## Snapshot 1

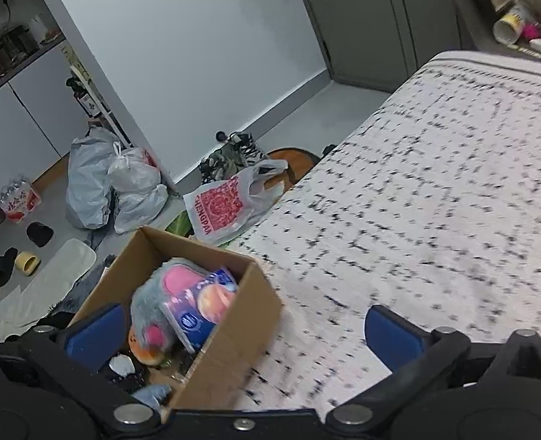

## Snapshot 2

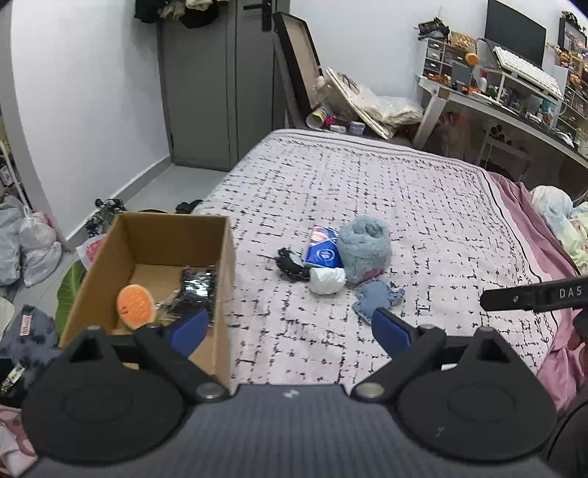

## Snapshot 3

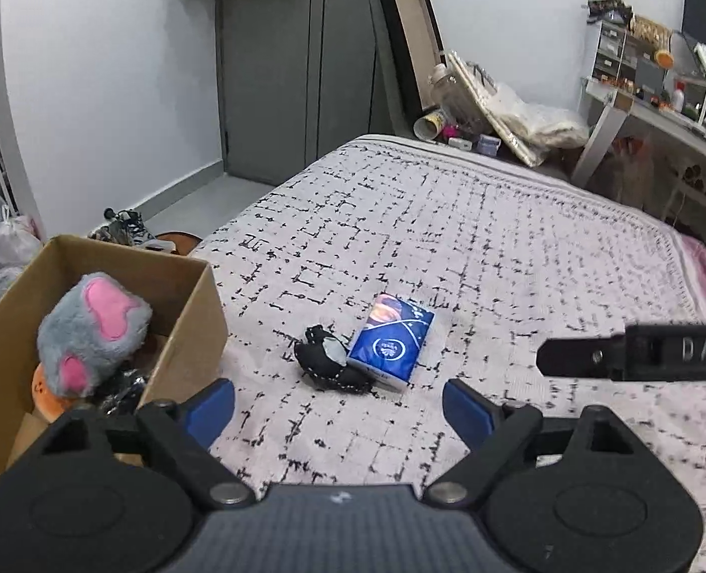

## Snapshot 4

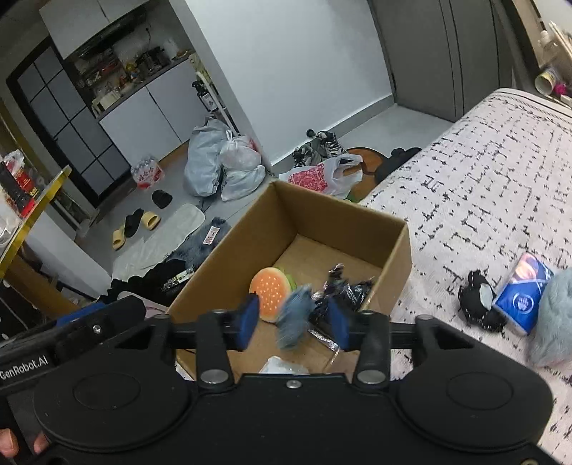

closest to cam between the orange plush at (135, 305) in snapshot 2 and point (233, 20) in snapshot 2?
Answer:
the orange plush at (135, 305) in snapshot 2
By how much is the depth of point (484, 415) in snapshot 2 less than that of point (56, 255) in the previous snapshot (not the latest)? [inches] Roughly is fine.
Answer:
8 inches
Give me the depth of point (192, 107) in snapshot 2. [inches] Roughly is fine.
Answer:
approximately 55 inches
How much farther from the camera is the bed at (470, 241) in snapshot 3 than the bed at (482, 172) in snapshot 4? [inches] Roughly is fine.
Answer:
6 inches
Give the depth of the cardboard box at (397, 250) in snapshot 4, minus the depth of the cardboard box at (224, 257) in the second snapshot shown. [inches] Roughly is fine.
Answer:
-4 inches
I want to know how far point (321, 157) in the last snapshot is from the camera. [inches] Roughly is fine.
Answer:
approximately 48 inches
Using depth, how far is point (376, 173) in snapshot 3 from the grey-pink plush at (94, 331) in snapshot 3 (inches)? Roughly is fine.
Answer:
approximately 19 inches
